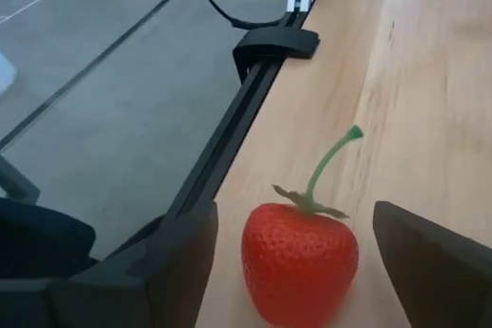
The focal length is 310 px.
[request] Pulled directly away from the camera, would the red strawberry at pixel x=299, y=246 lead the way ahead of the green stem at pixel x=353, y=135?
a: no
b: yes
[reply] a
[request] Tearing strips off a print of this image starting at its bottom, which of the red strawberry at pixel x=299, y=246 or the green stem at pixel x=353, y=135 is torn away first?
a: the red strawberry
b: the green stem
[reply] a
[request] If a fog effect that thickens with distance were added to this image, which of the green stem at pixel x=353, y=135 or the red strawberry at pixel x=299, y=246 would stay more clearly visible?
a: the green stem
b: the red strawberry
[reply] b
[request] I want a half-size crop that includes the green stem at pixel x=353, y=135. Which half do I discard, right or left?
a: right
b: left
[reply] b
